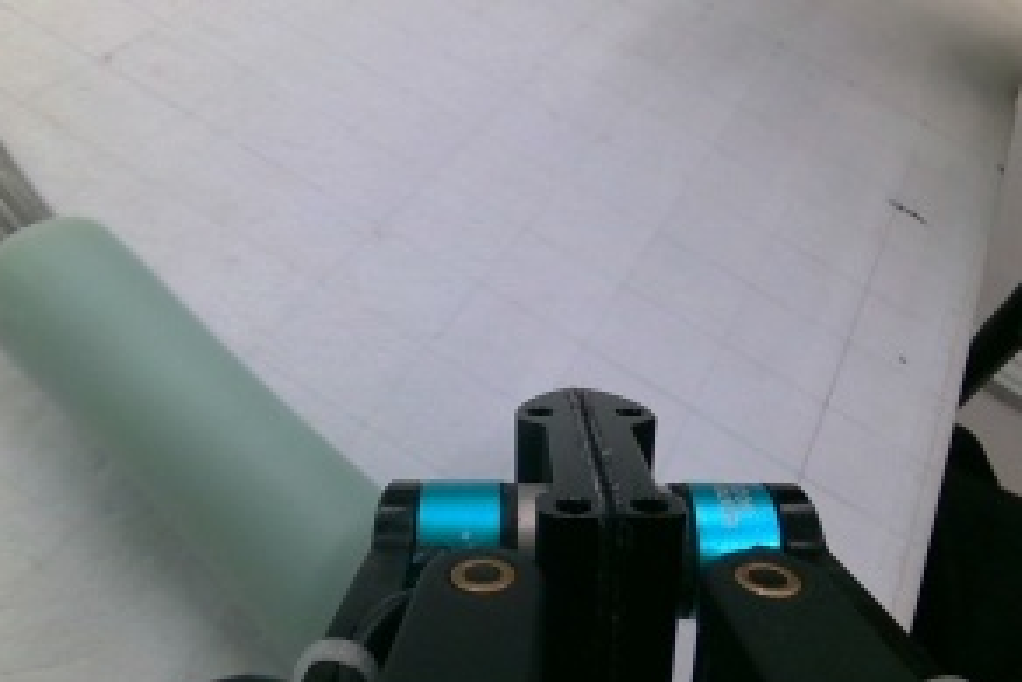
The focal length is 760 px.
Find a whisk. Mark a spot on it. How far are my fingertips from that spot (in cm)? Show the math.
Where the fingertips would meet: at (573, 462), depth ≈ 11.2 cm
Whisk: at (253, 484), depth ≈ 8.9 cm
Ahead = object depth − fingertip depth = 8.9 − 11.2 = -2.3 cm
Right of the fingertips ≈ -4.0 cm
Down from the fingertips ≈ 0.1 cm
Distance = √(ahead² + right² + down²) = √((-2.3)² + (-4.0)² + 0.1²) = 4.6 cm
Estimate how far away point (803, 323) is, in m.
0.166
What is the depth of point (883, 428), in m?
0.155
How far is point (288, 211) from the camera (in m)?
0.148
